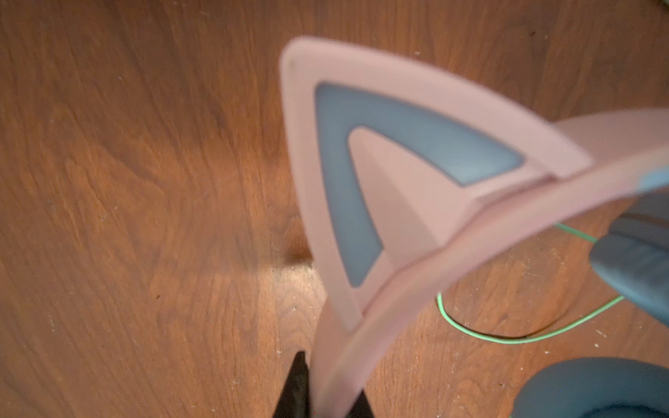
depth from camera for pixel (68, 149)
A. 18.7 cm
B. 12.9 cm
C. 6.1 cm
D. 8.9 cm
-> B
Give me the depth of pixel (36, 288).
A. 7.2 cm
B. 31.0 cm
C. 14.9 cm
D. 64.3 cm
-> C
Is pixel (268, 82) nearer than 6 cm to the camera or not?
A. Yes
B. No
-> B
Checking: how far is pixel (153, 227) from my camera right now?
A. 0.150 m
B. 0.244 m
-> A
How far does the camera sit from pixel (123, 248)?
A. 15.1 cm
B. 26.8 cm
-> A
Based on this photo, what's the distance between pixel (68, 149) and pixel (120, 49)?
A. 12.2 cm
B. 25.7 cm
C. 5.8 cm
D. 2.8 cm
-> C
